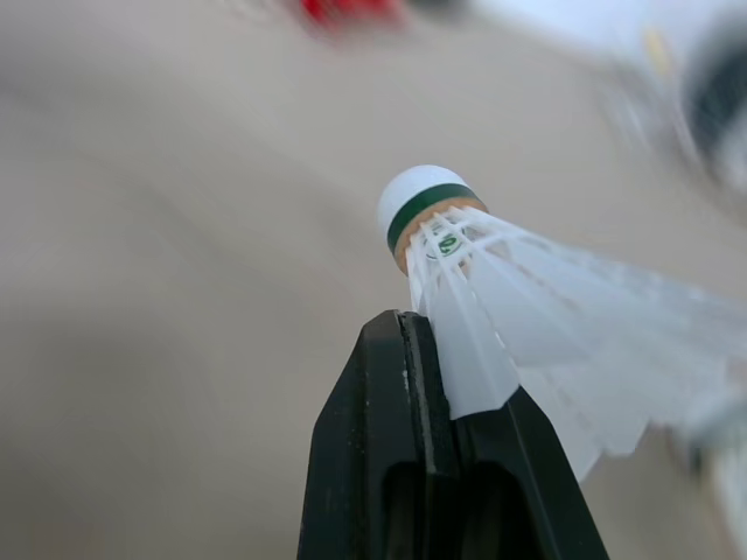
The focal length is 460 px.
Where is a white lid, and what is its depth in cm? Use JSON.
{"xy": [418, 177], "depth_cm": 11.2}
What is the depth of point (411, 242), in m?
0.106
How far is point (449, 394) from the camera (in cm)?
6.5
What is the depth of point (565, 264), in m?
0.096
